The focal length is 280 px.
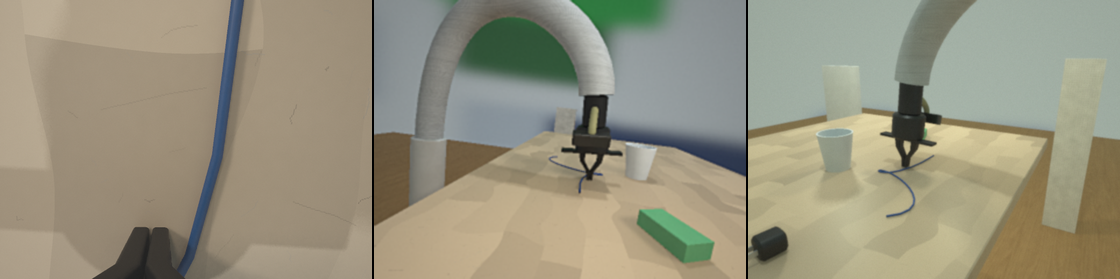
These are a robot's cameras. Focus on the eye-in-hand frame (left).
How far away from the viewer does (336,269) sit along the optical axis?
9.9 centimetres

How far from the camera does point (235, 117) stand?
0.282 feet

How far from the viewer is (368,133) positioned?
0.09 meters

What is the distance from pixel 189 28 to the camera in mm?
80

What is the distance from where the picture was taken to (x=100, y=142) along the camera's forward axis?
0.09m

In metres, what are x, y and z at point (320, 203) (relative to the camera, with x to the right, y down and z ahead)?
(0.045, 0.021, 0.092)

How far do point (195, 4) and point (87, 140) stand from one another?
5.3 centimetres

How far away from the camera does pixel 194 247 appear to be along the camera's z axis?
9.5cm

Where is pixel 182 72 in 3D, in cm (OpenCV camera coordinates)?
(-0.1, -2.0, 8.3)

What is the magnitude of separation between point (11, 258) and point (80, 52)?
8.2cm

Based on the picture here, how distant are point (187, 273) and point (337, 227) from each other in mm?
55

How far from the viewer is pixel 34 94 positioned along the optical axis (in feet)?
0.29

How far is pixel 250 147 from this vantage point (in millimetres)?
88

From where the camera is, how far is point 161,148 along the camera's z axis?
90 millimetres

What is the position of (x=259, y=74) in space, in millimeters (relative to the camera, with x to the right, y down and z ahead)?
(22, -19, 82)
